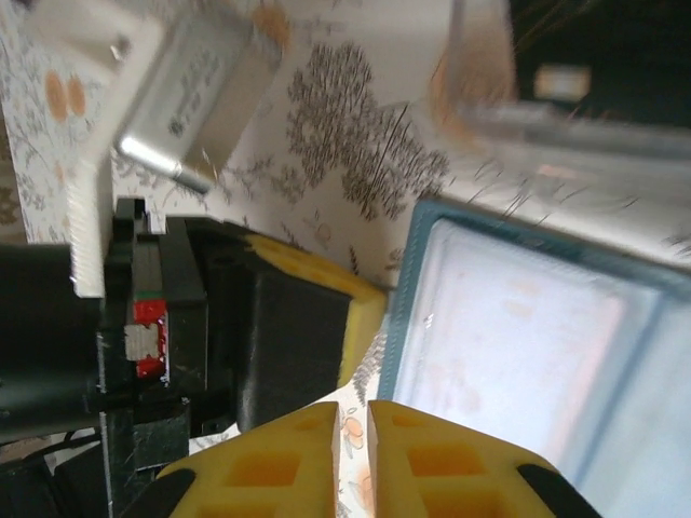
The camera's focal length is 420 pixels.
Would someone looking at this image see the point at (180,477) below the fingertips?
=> Yes.
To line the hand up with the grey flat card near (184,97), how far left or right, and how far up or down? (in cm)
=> 3.8 cm left and 6.5 cm up.
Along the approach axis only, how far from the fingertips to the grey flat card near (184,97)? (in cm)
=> Looks like 3.1 cm.
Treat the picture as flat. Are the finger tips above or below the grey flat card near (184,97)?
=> The finger tips appear below the grey flat card near (184,97) in the picture.
